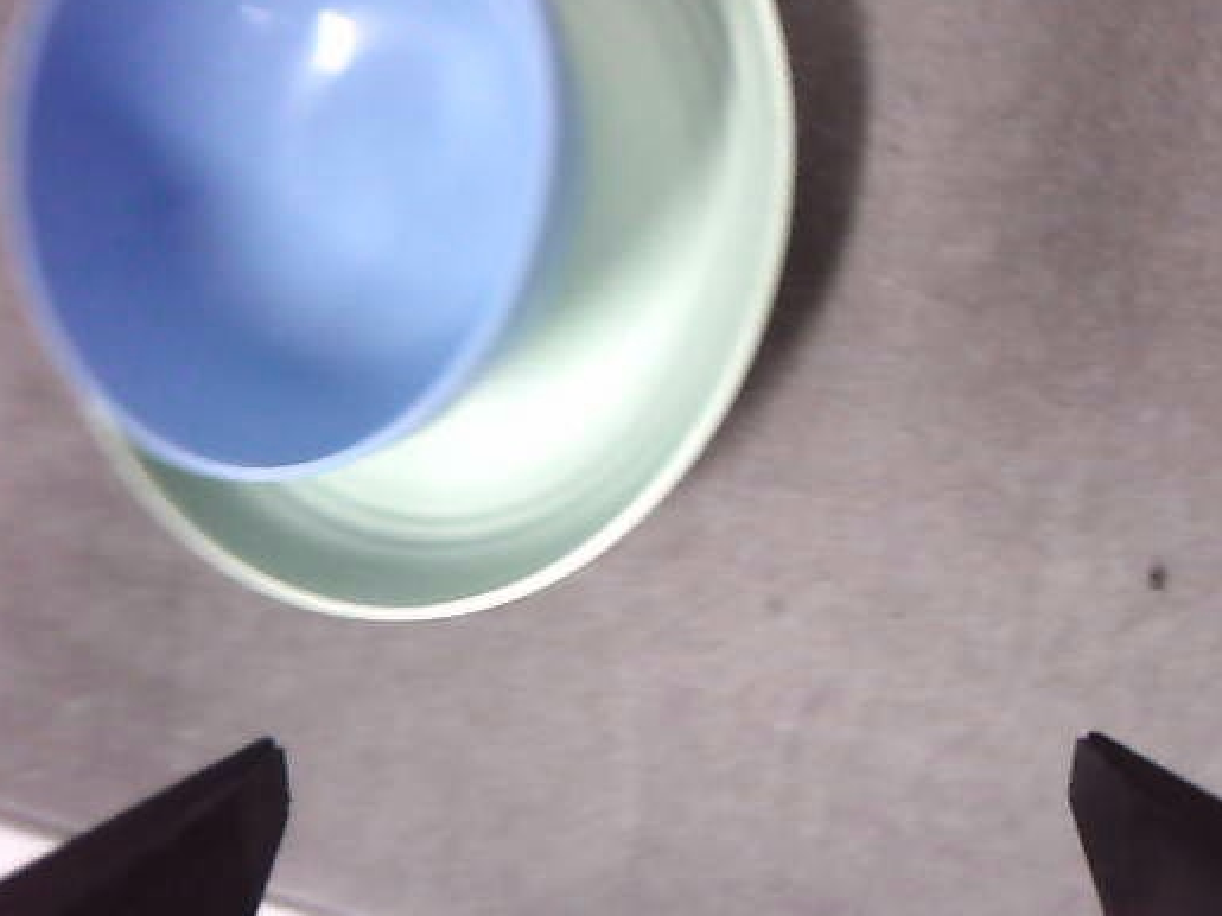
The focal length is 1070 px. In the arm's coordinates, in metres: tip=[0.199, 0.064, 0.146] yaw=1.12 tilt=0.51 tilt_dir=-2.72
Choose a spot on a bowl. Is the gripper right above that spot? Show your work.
Bowl: at (281, 198)
Spot straight below the gripper: (902, 620)
Gap right in the image ≈ -0.159 m
Gap up in the image ≈ 0.102 m
Image right, in the arm's axes = (cos(yaw), sin(yaw)) = (cos(1.12), sin(1.12)) = (0.436, 0.900)
Image up, in the arm's axes = (-sin(yaw), cos(yaw)) = (-0.900, 0.436)
Move = gap right × image right + gap up × image up = -0.159 × (0.436, 0.900) + 0.102 × (-0.900, 0.436) = (-0.161, -0.099) m
New position = tip + move = (0.199, 0.064) + (-0.161, -0.099) = (0.038, -0.035) m
Distance to move = √((-0.161)² + (-0.099)²) = 0.189 m
Lined up (within 0.02 m)? 0.189 ≥ 0.02, so no
